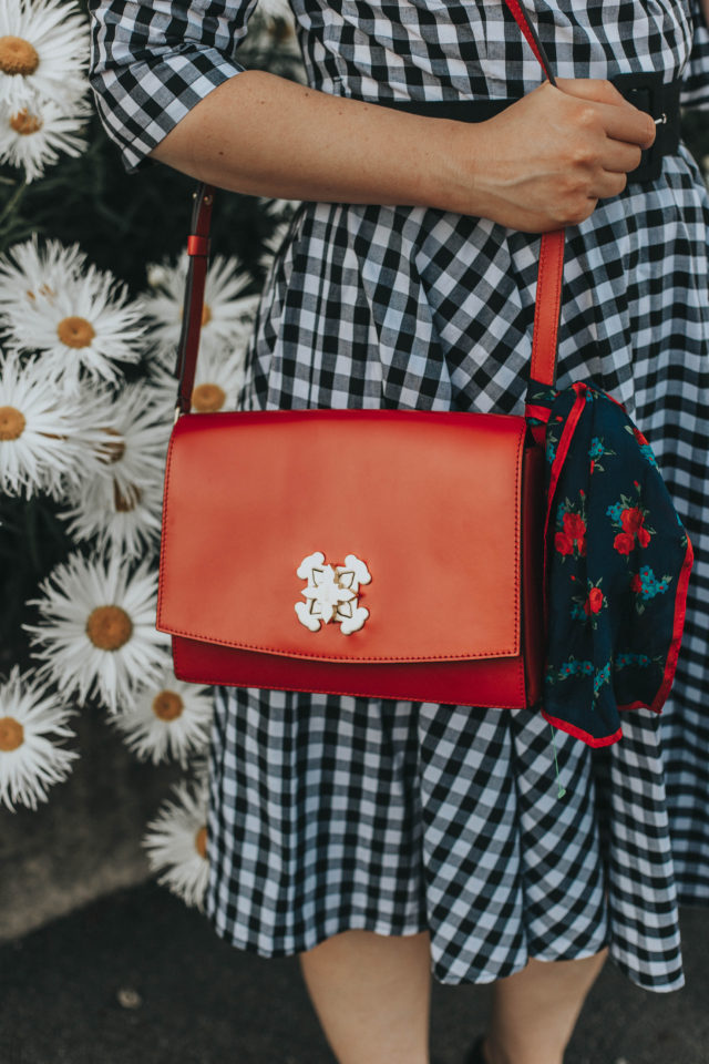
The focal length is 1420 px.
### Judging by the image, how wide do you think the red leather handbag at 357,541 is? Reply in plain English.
Edge to edge, the red leather handbag at 357,541 spans 24.0 cm.

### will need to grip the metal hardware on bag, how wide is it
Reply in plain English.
Measured across, the metal hardware on bag comes to 5.0 cm.

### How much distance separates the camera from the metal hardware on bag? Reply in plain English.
Measured from the camera, the metal hardware on bag is 90.6 cm away.

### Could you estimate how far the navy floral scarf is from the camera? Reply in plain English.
The camera sees the navy floral scarf at a depth of 87.9 cm.

